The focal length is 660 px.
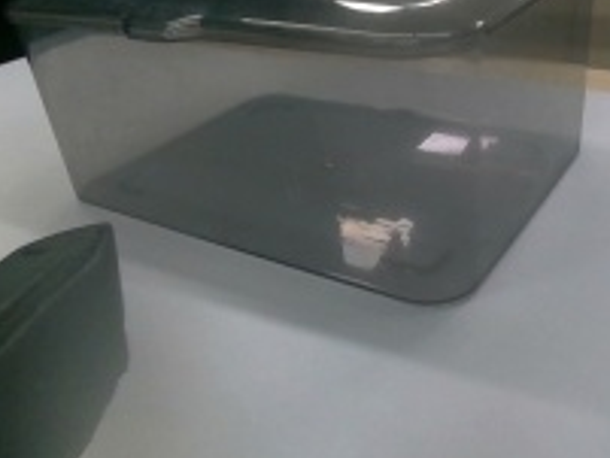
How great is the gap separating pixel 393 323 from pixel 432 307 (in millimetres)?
16

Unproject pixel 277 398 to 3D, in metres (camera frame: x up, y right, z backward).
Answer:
(-0.054, -0.008, -0.216)

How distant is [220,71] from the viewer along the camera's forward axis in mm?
242

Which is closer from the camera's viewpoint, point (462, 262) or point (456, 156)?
point (456, 156)

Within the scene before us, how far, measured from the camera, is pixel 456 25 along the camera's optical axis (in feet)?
0.637

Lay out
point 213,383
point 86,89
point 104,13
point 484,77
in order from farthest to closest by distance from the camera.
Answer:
point 86,89 > point 104,13 > point 213,383 > point 484,77

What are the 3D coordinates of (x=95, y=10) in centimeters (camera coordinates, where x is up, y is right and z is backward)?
(8.8, -8.3, -27.1)

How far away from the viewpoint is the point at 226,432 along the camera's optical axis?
0.682 feet

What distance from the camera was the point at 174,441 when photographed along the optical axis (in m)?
0.209

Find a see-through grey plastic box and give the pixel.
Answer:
(320, 122)

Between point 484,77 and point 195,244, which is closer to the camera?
point 484,77

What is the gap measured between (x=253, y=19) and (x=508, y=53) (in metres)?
0.087

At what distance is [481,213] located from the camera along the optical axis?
23.0cm

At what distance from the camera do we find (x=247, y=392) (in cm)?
22.0

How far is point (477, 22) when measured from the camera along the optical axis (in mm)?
197

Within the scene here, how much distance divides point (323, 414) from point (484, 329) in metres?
0.064

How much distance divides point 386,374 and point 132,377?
0.088m

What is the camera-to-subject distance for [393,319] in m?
0.239
